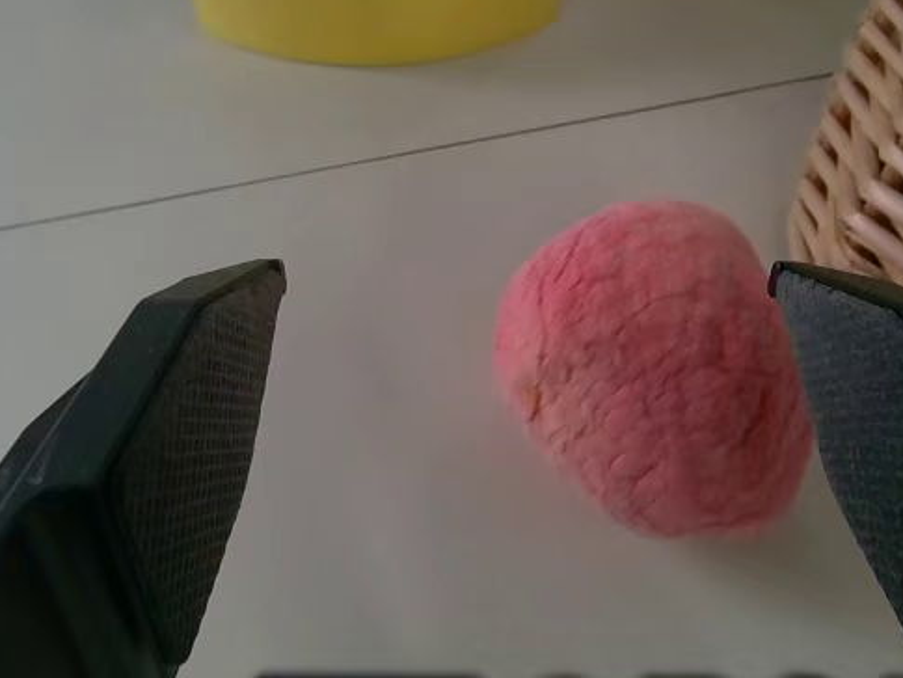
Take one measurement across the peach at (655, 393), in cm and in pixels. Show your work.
Actual size: about 6.0 cm
Edges: (596, 215), (702, 533)
Size in the image = sqrt((702 - 596)^2 + (533 - 215)^2) = 335 px
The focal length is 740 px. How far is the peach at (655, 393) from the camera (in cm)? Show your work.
Distance = focal length * actual size / size in the image = 740 * 6.0 / 335 = 13.3 cm
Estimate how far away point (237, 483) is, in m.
0.084
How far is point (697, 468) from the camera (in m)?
0.122
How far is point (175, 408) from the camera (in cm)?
6.8
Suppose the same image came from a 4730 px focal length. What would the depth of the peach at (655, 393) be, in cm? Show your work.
Distance = focal length * actual size / size in the image = 4730 * 6.0 / 335 = 84.7 cm
